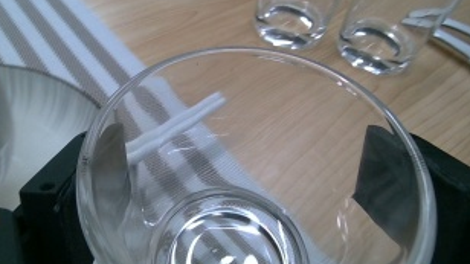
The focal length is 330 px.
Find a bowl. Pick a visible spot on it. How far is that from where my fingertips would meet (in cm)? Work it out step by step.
Where the fingertips would meet: at (241, 148), depth ≈ 11.4 cm
Bowl: at (255, 194), depth ≈ 13.8 cm
Forward = object depth − fingertip depth = 13.8 − 11.4 = 2.4 cm
Right of the fingertips ≈ 0.8 cm
Down from the fingertips ≈ 2.1 cm
Straight-line distance = √(forward² + right² + down²) = √(2.4² + 0.8² + 2.1²) = 3.3 cm
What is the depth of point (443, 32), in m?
0.304
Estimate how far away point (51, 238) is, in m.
0.068
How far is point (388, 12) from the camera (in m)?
0.233
